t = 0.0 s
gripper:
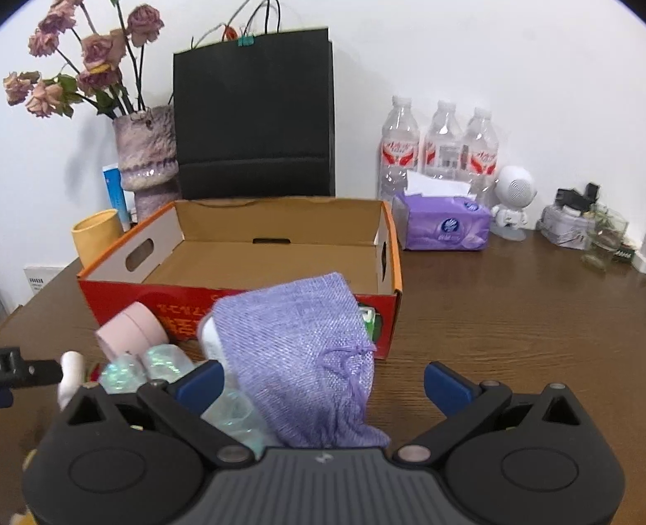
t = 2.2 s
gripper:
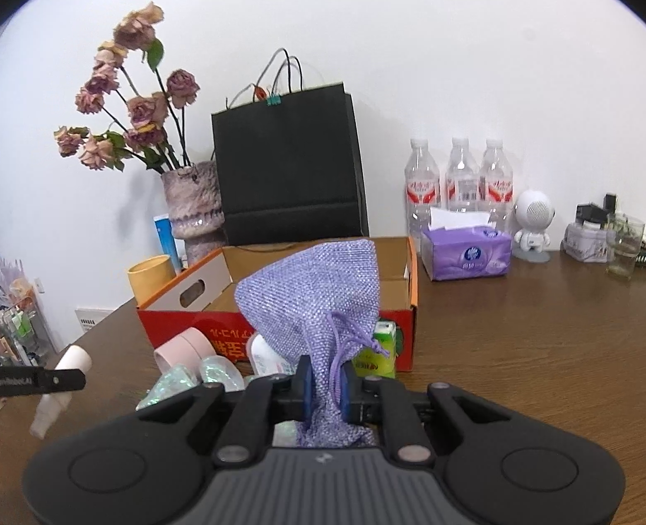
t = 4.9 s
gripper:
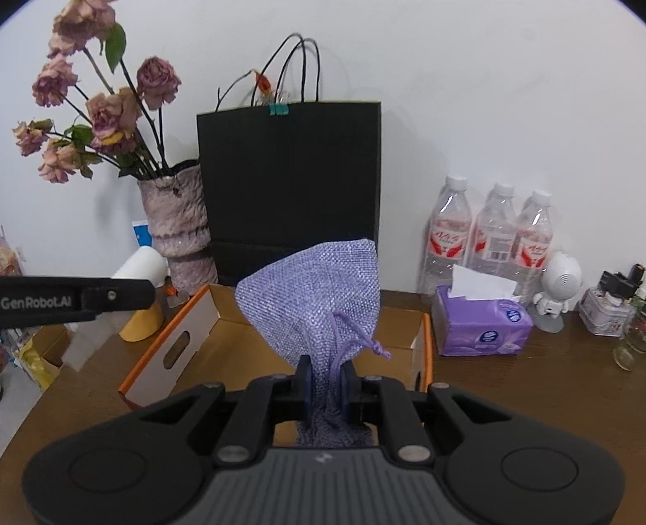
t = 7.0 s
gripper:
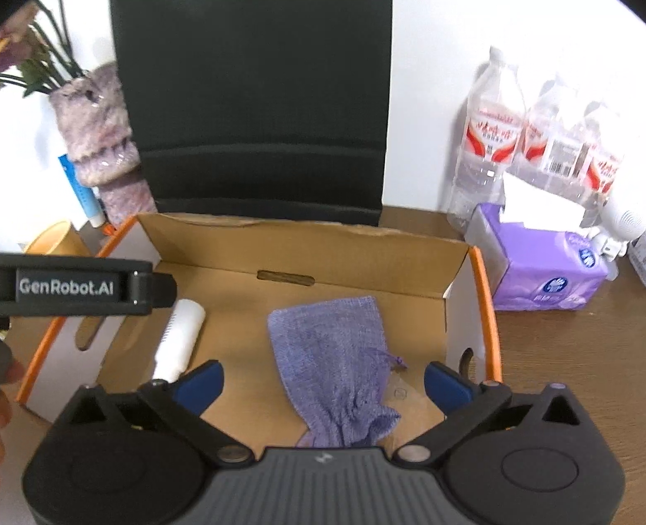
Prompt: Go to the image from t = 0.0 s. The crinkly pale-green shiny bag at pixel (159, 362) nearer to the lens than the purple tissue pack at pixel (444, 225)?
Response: Yes.

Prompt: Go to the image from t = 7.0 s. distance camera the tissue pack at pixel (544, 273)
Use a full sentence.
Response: Measured from the camera, the tissue pack at pixel (544, 273) is 22.4 centimetres away.

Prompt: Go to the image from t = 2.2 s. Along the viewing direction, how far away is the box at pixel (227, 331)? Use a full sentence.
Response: The estimated depth of the box at pixel (227, 331) from the camera is 30.8 centimetres.

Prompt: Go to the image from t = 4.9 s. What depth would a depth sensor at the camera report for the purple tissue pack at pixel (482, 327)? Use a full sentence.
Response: In camera coordinates, the purple tissue pack at pixel (482, 327) has a depth of 37.4 centimetres.

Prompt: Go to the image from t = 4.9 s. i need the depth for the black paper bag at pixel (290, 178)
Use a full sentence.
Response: The distance from the camera to the black paper bag at pixel (290, 178) is 39.0 centimetres.

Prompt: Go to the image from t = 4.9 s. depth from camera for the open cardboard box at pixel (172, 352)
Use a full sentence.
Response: The camera is separated from the open cardboard box at pixel (172, 352) by 37.6 centimetres.

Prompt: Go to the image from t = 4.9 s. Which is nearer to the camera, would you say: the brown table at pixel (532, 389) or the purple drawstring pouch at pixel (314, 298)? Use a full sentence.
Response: The nearer to the camera, of the brown table at pixel (532, 389) and the purple drawstring pouch at pixel (314, 298), is the purple drawstring pouch.

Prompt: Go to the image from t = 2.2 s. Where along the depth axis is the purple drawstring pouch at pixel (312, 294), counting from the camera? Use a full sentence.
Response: The depth of the purple drawstring pouch at pixel (312, 294) is 15.2 centimetres.

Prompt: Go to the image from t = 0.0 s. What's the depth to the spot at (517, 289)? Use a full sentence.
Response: The spot at (517, 289) appears at a camera distance of 35.1 centimetres.

